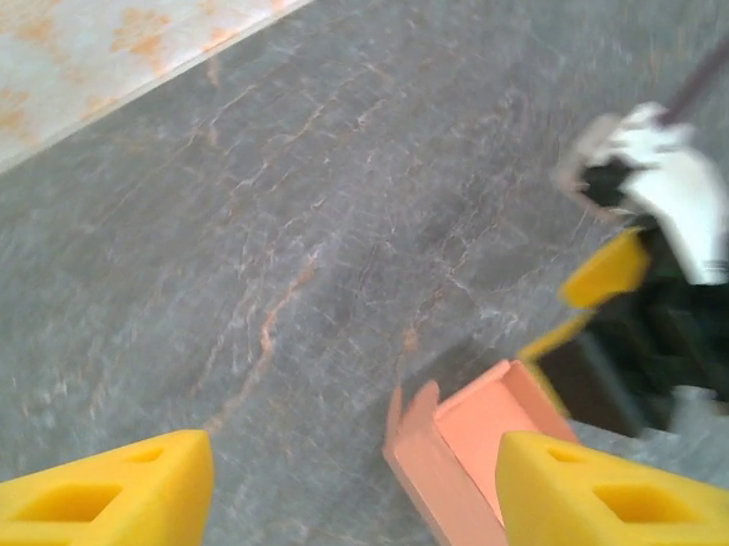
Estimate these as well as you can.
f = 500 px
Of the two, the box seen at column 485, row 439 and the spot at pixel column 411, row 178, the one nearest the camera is the box seen at column 485, row 439.
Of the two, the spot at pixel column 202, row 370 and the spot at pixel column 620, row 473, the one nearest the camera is the spot at pixel column 620, row 473.
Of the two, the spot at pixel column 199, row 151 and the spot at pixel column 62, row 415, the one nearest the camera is the spot at pixel column 62, row 415.
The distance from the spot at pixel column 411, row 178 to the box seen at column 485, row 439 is 223 millimeters.
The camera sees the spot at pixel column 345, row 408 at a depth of 373 millimeters.
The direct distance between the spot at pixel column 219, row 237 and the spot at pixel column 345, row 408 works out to 179 millimeters.
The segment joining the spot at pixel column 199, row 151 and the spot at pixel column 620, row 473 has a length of 445 millimeters.
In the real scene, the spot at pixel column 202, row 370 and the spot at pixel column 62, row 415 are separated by 112 millimeters, point to point.
